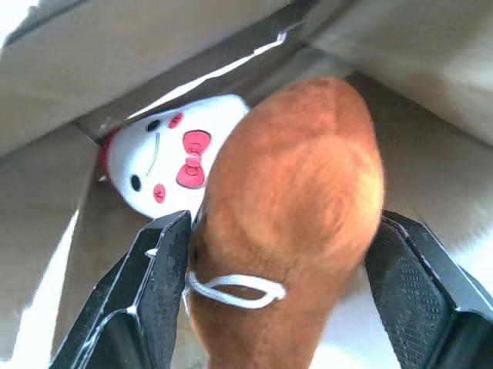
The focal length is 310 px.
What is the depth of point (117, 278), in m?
0.07
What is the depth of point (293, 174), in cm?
7.0
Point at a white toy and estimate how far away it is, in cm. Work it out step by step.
Position in the image: (173, 157)
Edges: (134, 210), (188, 104)
Size in the image = sqrt((188 - 134)^2 + (210 - 104)^2) = 119 px
Physical size: about 5.9 cm
Depth = focal length * physical size / size in the image = 310 * 5.9 / 119 = 15.4 cm
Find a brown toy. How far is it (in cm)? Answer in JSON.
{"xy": [293, 231], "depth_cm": 7.0}
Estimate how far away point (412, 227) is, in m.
0.08
